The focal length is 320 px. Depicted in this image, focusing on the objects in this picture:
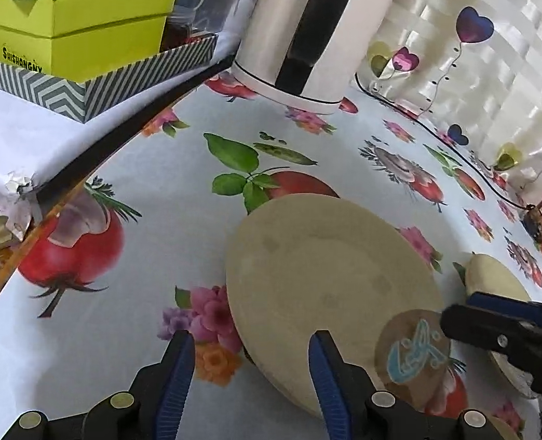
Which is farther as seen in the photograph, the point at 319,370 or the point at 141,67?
the point at 141,67

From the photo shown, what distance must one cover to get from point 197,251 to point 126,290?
1.81 inches

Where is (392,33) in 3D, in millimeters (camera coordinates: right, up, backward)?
(190, 294, -411)

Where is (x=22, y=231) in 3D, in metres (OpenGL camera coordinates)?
(-0.360, -0.005, -0.363)

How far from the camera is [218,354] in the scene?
0.139 m

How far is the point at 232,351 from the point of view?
0.470 ft

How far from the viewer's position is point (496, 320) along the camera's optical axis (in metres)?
0.122

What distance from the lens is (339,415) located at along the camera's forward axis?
0.074m

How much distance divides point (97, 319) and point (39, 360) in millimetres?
35

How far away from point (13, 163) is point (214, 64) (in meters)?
0.307

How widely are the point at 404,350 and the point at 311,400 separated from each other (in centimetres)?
7.5

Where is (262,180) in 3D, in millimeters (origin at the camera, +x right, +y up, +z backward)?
(-6, 29, -234)

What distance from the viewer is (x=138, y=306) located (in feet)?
0.461

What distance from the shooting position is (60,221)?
151mm

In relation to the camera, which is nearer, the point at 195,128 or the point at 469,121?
the point at 195,128

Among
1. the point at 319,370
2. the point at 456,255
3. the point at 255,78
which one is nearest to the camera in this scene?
the point at 319,370

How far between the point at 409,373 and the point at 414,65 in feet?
1.689

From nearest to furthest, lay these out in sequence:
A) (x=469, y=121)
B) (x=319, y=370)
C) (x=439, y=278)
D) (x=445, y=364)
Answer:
(x=319, y=370), (x=445, y=364), (x=439, y=278), (x=469, y=121)

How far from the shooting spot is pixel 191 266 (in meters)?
0.166

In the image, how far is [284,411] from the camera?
13.1 centimetres

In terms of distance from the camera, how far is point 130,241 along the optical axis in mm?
163

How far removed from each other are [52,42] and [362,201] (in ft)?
0.948
